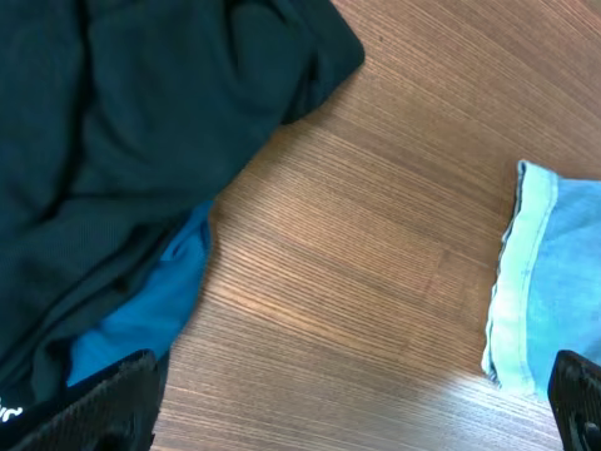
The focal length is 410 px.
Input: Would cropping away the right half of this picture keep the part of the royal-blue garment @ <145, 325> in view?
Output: Yes.
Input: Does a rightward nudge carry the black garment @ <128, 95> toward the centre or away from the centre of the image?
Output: Toward the centre.
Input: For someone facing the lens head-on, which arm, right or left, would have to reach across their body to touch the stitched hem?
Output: Right.
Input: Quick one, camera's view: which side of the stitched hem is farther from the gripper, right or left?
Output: Right.
